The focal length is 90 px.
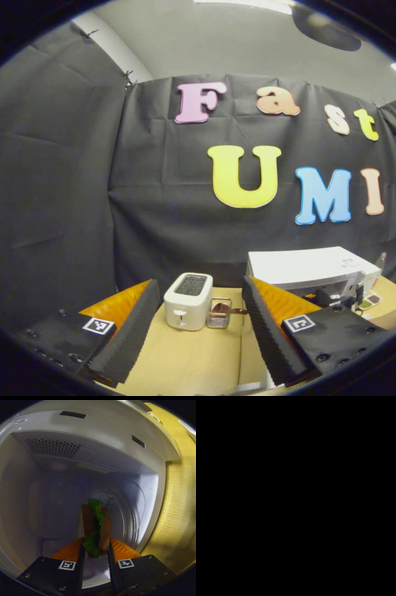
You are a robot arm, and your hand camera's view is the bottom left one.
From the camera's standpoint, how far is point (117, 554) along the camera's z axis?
73 mm

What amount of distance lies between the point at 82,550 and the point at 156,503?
0.131m

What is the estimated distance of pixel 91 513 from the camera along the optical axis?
0.118 metres

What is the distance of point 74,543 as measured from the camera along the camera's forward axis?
0.102 meters

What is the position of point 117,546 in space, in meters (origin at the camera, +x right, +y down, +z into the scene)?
(0.024, 0.067, 0.092)

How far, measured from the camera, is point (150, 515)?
0.397 feet

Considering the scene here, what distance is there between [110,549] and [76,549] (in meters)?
0.039

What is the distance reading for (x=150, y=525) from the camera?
0.127 meters

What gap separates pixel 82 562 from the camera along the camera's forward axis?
6.1cm

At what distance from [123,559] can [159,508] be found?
0.389 feet

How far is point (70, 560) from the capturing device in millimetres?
60

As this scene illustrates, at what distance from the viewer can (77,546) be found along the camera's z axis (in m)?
0.092

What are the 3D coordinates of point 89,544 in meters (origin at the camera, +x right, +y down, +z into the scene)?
(-0.010, 0.065, 0.097)

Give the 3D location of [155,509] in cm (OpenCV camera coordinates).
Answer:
(9.3, 2.0, 12.2)

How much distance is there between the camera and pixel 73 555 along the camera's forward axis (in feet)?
0.232
